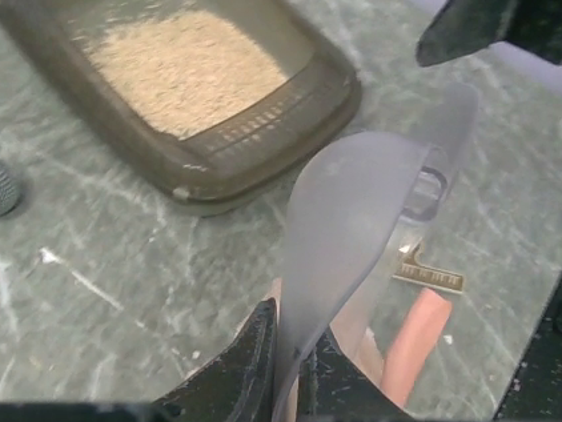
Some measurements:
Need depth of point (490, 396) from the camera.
47.4 centimeters
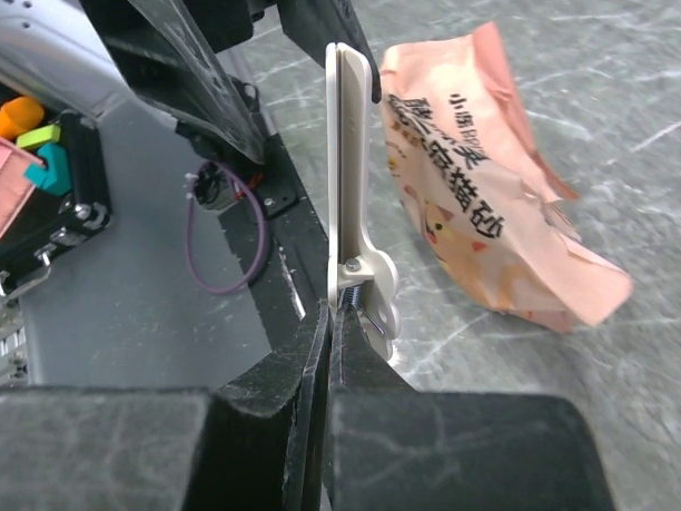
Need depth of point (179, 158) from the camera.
66.8 centimeters
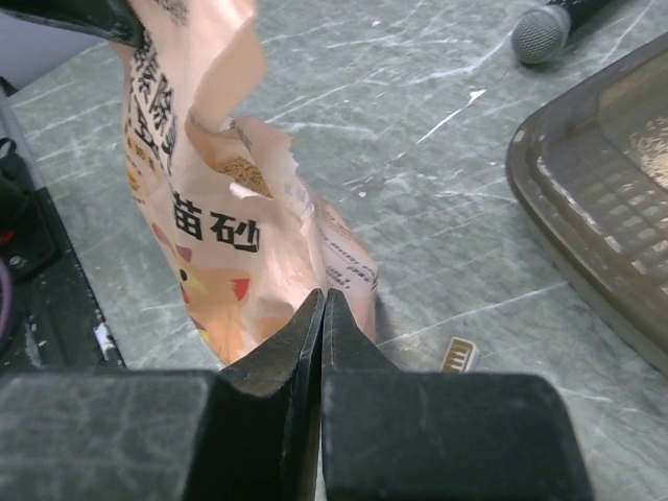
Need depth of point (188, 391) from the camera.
3.3 centimeters
